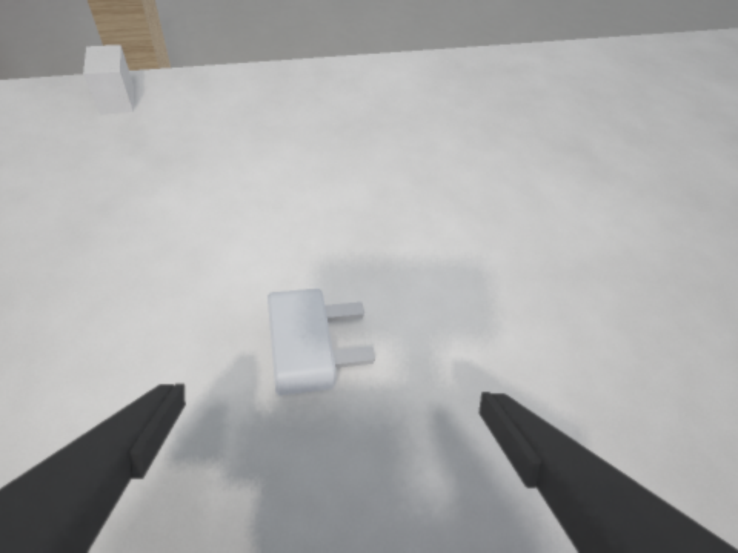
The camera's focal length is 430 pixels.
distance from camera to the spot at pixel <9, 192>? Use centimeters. 21.3 centimeters
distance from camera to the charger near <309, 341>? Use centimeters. 17.4 centimeters
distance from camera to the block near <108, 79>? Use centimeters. 24.3 centimeters
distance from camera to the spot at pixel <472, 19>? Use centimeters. 239.0 centimeters
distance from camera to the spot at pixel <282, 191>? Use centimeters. 24.2 centimeters
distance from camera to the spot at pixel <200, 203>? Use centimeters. 22.8 centimeters
